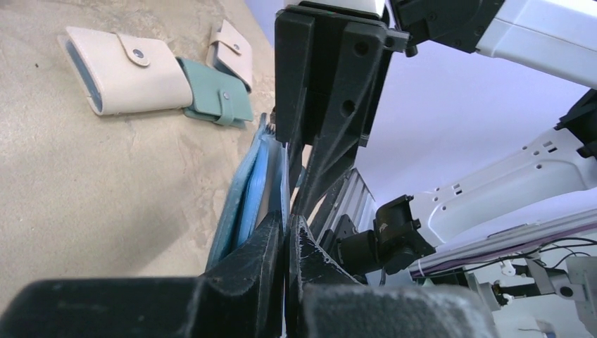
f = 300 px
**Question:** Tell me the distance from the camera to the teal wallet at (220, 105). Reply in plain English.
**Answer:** It's roughly 37.8 cm from the lens.

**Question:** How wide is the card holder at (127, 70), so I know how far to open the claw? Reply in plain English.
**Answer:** Maybe 9.8 cm.

